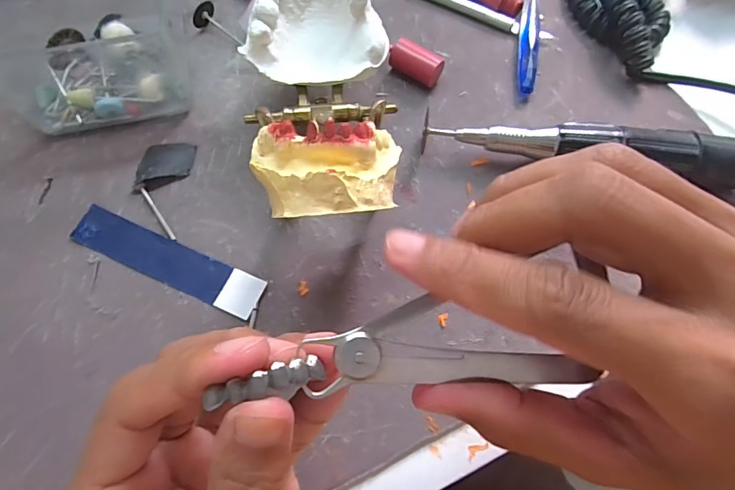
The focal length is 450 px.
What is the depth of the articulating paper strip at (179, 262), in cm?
22.5
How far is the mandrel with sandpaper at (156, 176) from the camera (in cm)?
24.0
